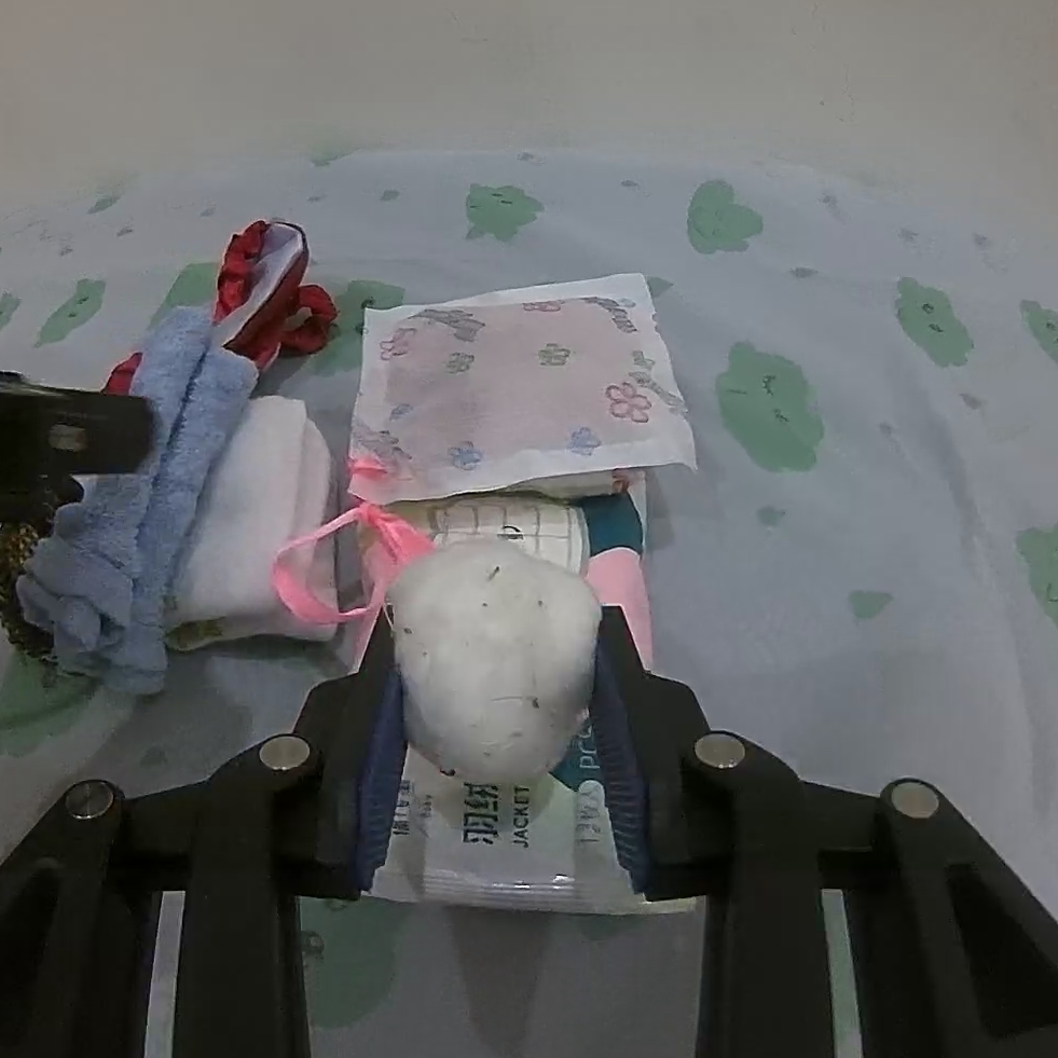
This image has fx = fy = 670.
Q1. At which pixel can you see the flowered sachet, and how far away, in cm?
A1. (522, 393), 19 centimetres

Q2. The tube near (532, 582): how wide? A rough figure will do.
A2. I don't see the tube anywhere in the frame.

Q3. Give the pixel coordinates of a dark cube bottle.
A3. I don't see any dark cube bottle in this image.

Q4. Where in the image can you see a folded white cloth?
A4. (263, 522)

